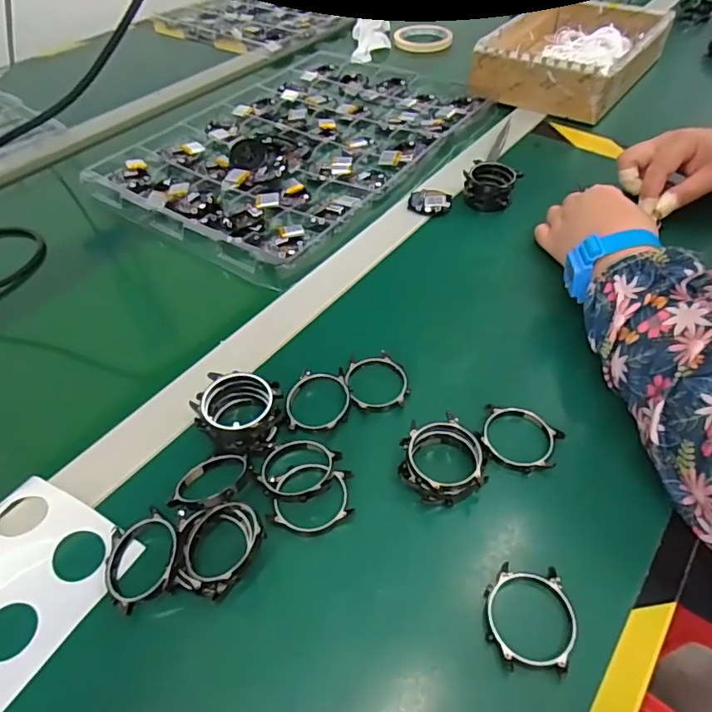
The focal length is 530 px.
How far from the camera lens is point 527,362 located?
1.313ft

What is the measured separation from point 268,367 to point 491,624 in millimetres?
227

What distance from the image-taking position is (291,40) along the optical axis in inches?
33.87

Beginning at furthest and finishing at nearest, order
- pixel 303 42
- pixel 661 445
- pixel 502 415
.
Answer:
1. pixel 303 42
2. pixel 502 415
3. pixel 661 445

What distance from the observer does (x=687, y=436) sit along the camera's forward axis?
30.1 cm

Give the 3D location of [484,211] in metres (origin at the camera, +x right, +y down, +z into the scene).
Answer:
(0.131, -0.147, 0.534)

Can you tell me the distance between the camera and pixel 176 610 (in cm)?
28.3

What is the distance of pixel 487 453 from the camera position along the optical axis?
0.34 m

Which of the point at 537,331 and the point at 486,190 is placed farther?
the point at 486,190

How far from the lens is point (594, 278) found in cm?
38.9

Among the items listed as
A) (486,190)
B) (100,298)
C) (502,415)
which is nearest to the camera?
(502,415)

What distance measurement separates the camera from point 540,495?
33.0cm

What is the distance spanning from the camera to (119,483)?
34.0 centimetres

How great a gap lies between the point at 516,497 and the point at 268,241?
32.1cm

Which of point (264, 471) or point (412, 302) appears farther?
point (412, 302)

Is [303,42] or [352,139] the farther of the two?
[303,42]

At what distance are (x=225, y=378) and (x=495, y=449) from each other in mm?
183

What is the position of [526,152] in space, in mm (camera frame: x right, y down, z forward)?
(195, -233, 602)

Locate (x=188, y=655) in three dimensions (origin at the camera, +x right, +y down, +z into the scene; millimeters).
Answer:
(-88, 157, 275)

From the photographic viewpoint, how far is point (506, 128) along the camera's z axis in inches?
24.42

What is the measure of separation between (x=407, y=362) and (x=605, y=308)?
0.14 m

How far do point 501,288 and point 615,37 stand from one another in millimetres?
511

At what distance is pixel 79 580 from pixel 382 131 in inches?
22.09
